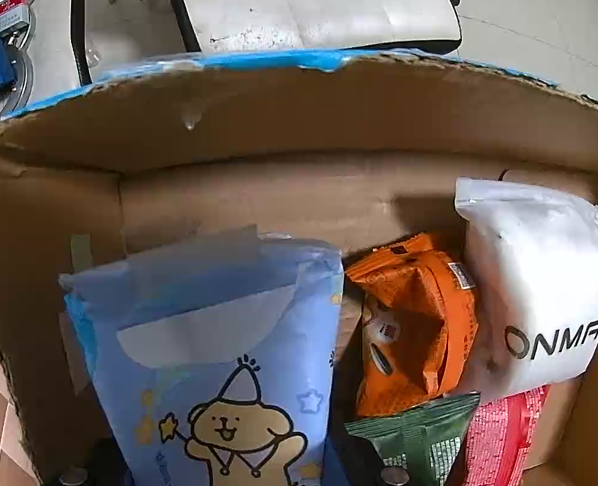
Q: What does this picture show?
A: It shows the inside of an open cardboard box holding several packages, including a light blue one with a cartoon dog, an orange one, a white one, a green one and a pinkish-red one.
Q: Depth-wise, the spot at pixel column 378, row 303 or the spot at pixel column 253, row 115: which comes first?
A: spot at pixel column 253, row 115
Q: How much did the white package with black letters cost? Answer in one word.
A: Unknown
